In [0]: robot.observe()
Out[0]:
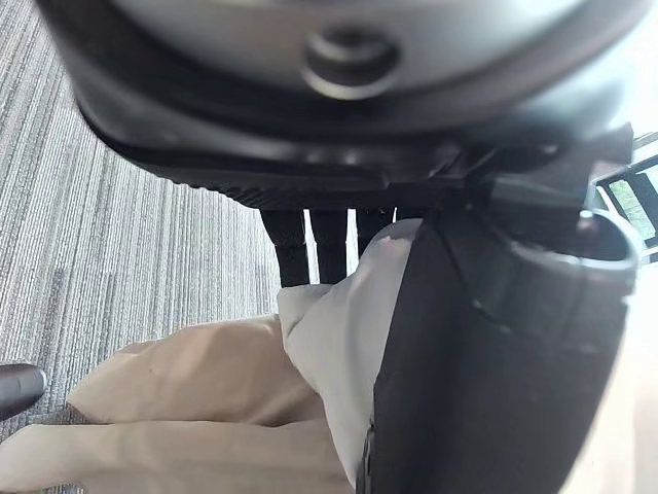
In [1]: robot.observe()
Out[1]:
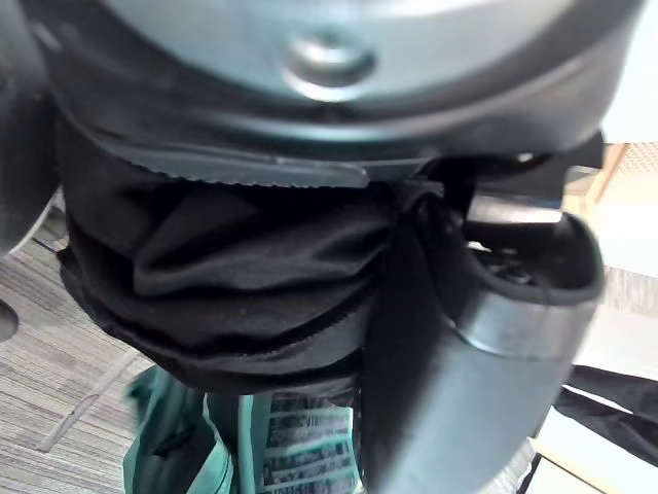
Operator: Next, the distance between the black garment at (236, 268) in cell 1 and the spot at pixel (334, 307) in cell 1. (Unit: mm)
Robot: 26 mm
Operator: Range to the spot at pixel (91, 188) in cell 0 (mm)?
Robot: 557 mm
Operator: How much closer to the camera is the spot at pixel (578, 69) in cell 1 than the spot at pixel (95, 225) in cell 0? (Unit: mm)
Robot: 502 mm
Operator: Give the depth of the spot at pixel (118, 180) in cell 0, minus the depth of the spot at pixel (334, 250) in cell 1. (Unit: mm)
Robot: 519 mm
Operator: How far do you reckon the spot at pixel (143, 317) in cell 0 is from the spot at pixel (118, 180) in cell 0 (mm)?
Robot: 269 mm
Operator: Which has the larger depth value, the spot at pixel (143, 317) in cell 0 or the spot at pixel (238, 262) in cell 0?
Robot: the spot at pixel (238, 262) in cell 0
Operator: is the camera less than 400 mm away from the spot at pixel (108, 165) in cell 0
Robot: no
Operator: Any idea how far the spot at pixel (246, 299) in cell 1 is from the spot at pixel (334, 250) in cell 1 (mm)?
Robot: 25 mm
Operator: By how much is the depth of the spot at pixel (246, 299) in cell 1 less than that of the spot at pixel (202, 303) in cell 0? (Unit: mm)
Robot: 541 mm
